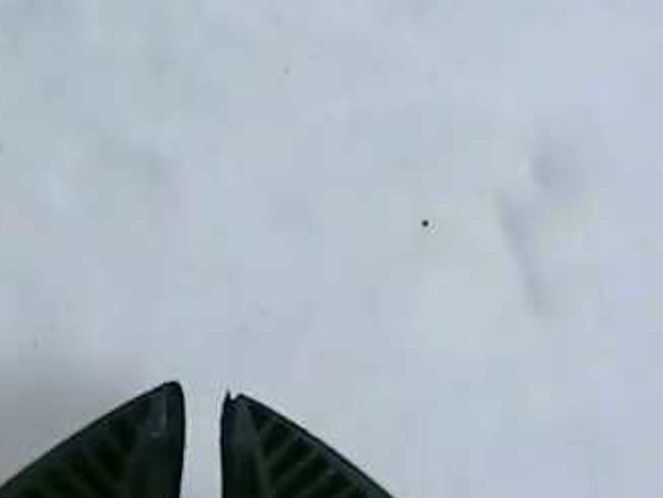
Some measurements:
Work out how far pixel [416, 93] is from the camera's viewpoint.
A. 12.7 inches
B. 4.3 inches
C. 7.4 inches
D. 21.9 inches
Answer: C
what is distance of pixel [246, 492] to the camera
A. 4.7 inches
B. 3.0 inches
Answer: A
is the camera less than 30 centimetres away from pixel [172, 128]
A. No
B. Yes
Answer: B
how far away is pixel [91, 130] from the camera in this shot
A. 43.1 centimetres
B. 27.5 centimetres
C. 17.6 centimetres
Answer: C
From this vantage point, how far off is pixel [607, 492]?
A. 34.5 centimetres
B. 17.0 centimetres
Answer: B
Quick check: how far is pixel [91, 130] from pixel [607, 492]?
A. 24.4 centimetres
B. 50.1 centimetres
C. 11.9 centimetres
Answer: C
